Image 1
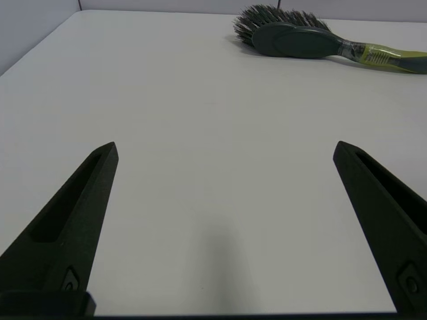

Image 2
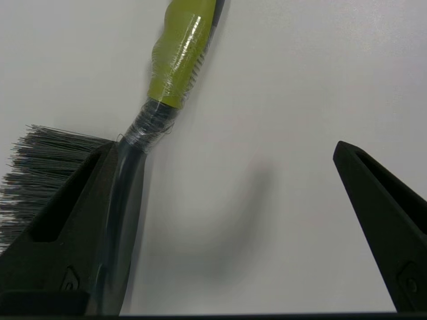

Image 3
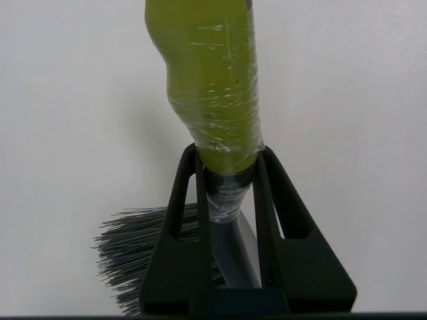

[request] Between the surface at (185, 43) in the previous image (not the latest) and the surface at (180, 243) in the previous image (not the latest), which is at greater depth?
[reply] The surface at (180, 243) in the previous image (not the latest) is the farther one.
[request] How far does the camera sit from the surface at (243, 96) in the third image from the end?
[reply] It's 0.352 m away.
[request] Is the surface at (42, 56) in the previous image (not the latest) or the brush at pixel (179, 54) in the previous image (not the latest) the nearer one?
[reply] Closer: the brush at pixel (179, 54) in the previous image (not the latest)
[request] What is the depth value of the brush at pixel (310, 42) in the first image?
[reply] About 0.414 m from the camera.
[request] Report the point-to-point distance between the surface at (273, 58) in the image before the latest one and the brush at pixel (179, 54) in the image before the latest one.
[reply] It comes to 0.061 m.
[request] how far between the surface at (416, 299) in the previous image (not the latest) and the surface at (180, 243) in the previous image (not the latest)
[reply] Somewhere around 0.157 m.
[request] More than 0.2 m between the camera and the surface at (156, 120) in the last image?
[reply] yes
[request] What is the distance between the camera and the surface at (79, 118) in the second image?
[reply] That's 0.200 m.
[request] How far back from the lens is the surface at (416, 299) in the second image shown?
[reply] I'd say 0.076 m.
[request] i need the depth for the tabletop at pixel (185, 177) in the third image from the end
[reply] It's 0.246 m away.
